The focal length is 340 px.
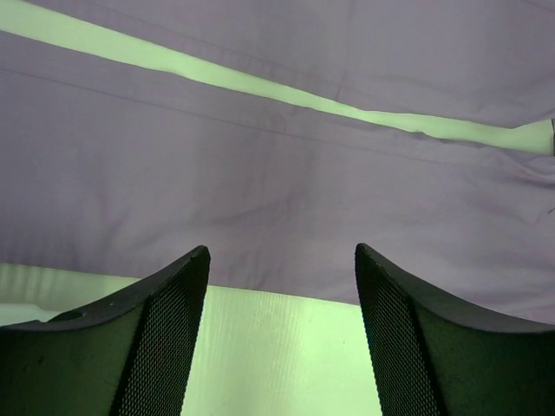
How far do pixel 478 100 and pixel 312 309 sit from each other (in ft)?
1.084

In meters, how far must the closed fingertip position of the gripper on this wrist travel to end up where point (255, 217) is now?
0.202

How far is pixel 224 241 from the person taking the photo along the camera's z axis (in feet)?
1.119

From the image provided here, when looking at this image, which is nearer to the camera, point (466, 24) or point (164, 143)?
point (164, 143)

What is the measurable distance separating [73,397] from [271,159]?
30.6 centimetres

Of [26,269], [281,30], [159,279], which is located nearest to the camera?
[159,279]

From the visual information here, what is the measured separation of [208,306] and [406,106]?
31.4cm

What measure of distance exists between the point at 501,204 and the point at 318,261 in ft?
0.858

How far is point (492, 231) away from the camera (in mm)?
436

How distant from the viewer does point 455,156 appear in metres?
0.416

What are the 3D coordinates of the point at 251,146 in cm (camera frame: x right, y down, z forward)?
(-3.1, -6.4, 34.6)

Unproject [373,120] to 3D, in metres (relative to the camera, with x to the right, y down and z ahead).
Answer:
(0.103, -0.102, 0.385)

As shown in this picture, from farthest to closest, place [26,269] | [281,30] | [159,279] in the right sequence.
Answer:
[281,30], [26,269], [159,279]

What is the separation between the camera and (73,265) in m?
0.303

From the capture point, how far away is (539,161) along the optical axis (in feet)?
1.467

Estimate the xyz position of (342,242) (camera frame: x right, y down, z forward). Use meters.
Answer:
(0.066, 0.036, 0.378)

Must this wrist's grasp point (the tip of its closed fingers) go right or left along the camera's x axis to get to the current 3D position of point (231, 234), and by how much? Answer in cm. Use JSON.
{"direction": "left", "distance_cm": 4.9}

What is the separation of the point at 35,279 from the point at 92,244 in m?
0.054

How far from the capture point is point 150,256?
0.322 metres

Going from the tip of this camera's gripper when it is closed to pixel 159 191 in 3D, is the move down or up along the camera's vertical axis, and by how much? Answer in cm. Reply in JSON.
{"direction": "up", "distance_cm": 3.5}

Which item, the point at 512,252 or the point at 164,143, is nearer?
the point at 164,143

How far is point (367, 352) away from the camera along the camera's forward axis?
394 mm

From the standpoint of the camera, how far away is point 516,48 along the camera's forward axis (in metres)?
0.441

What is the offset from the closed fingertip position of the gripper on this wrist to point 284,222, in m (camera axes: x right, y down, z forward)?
(0.004, -0.005, 0.209)

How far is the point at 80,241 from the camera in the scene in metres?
0.304

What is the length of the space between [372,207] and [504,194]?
19.3cm

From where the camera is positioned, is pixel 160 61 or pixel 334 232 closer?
pixel 160 61
